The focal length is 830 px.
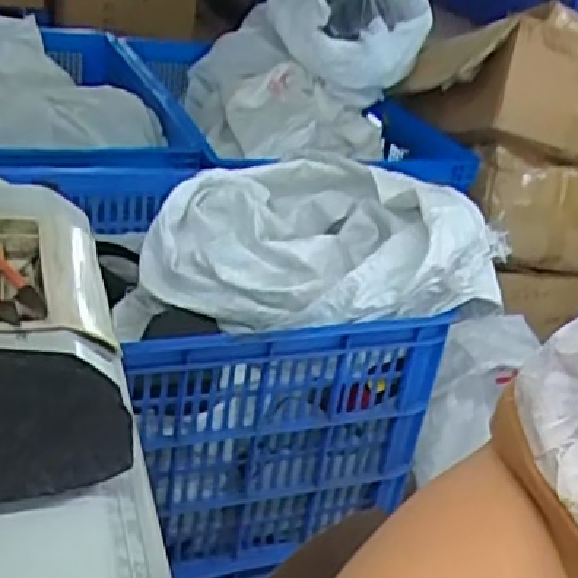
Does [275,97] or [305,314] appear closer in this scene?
[305,314]

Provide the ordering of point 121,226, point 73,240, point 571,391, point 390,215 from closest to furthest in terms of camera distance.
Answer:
point 571,391
point 73,240
point 390,215
point 121,226

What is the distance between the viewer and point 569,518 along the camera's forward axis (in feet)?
0.911

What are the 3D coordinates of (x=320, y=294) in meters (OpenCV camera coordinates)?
(0.030, 0.005, 0.801)

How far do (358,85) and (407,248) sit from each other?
94.1cm

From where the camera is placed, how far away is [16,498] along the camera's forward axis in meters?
0.352

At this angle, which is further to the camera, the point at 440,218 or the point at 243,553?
the point at 243,553

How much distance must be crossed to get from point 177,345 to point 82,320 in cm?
23.8

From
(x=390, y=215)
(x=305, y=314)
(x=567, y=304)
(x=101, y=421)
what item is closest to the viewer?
(x=101, y=421)

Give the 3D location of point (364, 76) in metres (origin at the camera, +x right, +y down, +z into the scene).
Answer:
(0.153, -0.434, 1.684)

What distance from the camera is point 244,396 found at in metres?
0.798

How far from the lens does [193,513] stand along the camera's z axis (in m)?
0.837

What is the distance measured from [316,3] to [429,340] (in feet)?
3.346

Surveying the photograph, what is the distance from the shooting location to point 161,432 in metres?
0.783

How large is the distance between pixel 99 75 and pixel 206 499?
46.09 inches

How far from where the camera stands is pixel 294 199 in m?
0.960

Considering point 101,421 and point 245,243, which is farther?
point 245,243

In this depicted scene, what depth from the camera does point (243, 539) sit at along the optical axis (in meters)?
0.889

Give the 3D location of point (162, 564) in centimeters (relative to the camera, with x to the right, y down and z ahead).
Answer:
(-5.5, 12.0, 37.1)

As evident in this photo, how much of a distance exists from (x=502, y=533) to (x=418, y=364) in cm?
56.0

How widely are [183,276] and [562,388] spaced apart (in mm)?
569

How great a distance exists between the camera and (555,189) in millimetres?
1629

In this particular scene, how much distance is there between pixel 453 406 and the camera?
3.292 feet
